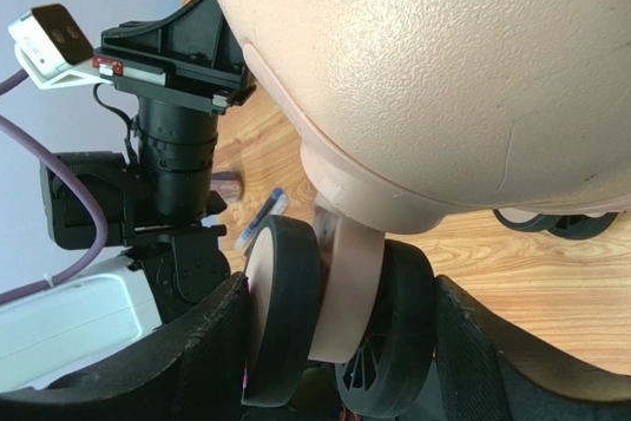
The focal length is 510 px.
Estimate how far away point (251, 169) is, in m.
0.623
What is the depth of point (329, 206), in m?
0.130
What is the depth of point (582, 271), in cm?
30.5
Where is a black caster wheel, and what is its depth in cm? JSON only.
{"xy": [382, 376], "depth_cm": 12.9}
